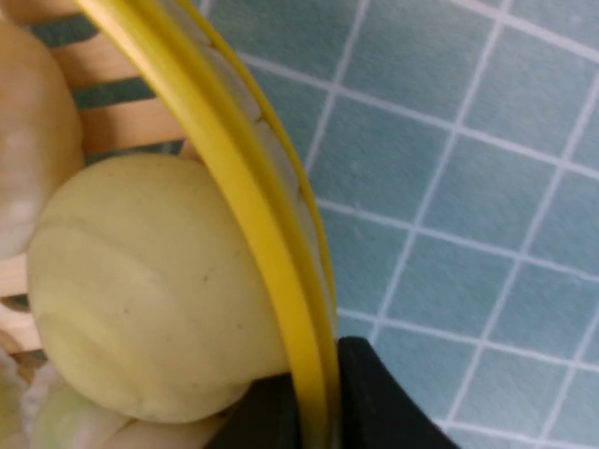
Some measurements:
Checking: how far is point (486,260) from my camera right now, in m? 0.229
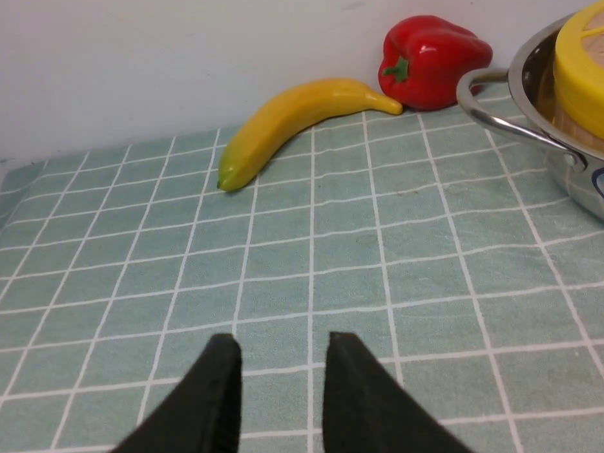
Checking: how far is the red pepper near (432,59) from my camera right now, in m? 0.486
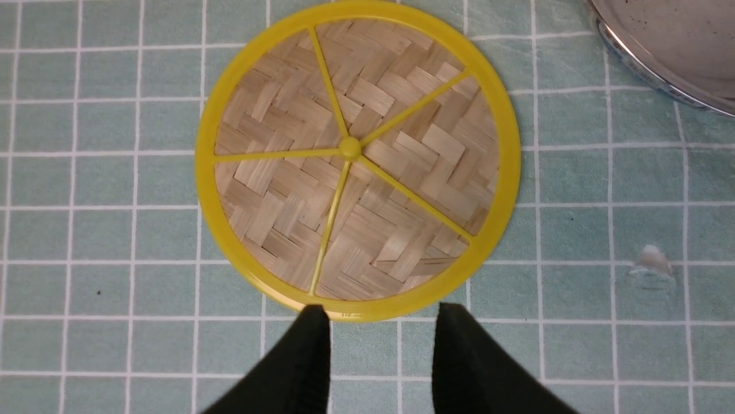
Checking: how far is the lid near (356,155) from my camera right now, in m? 0.326
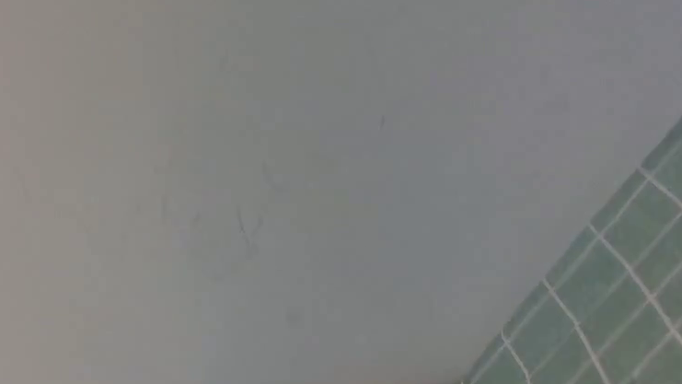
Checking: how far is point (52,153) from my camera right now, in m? 0.568
